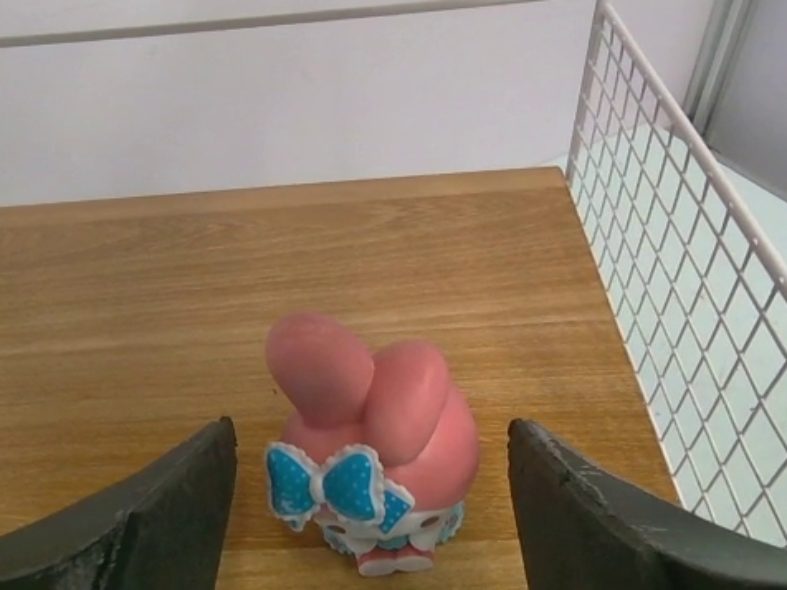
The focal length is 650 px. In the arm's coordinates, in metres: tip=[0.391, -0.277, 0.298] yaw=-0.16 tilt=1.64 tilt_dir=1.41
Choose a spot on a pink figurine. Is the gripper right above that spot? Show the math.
Pink figurine: at (374, 458)
Spot straight below the gripper: (369, 436)
Gap right in the image ≈ 0.003 m
Gap up in the image ≈ -0.021 m
Image right, in the arm's axes = (cos(yaw), sin(yaw)) = (cos(-0.16), sin(-0.16)) = (0.987, -0.159)
Image up, in the arm's axes = (-sin(yaw), cos(yaw)) = (0.159, 0.987)
Move = gap right * image right + gap up * image up = 0.003 * (0.987, -0.159) + (-0.021) * (0.159, 0.987) = (0.000, -0.021) m
New position = tip + move = (0.391, -0.277) + (0.000, -0.021) = (0.391, -0.298) m
Distance to move = sqrt(0.000^2 + (-0.021)^2) = 0.021 m
Lined up (within 0.02 m)? 0.021 >= 0.02, so no
